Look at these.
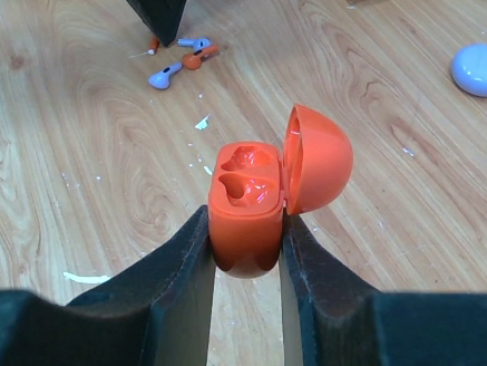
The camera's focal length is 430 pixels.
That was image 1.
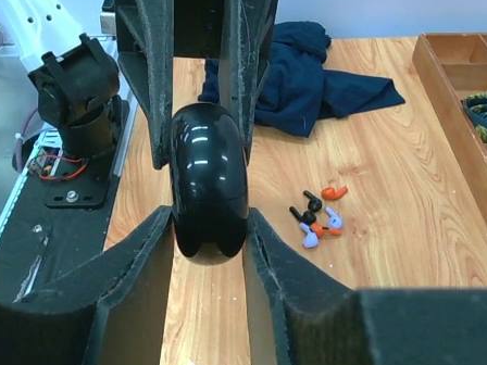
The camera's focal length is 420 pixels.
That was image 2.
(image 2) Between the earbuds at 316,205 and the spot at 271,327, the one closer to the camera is the spot at 271,327.
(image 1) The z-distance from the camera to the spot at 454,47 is 0.376 m.
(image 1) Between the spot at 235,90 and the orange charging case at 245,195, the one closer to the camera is the orange charging case at 245,195.
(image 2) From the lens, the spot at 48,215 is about 0.475 m away.
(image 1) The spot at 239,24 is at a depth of 0.393 m.
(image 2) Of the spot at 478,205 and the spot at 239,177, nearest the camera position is the spot at 239,177.
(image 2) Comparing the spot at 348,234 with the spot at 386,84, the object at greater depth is the spot at 386,84.
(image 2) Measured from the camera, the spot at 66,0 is 0.703 m away.
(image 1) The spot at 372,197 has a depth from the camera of 0.307 m.
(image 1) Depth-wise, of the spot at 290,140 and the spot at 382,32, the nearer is the spot at 290,140.
